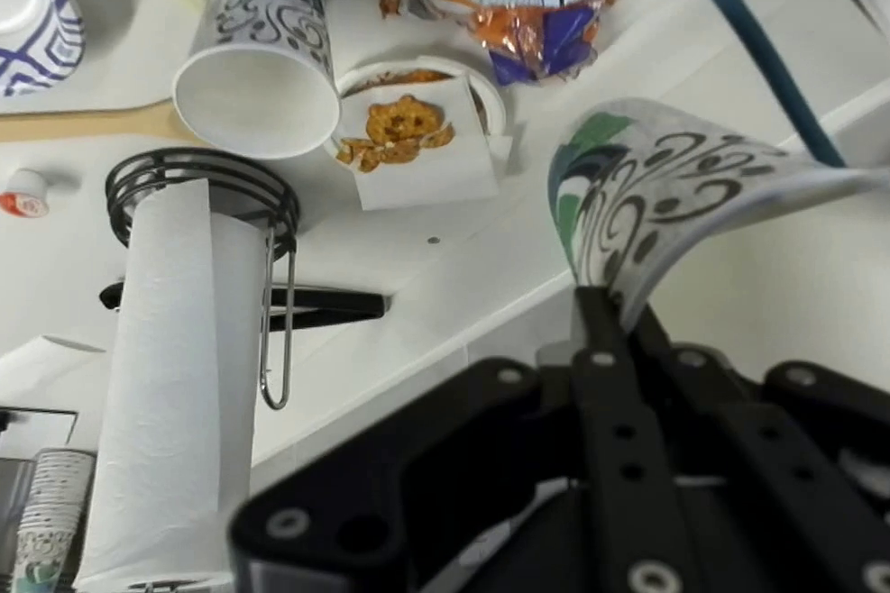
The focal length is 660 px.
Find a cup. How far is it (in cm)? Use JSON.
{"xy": [255, 95], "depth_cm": 38.6}
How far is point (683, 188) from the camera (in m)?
0.154
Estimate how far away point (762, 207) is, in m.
0.141
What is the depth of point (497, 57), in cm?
47.0
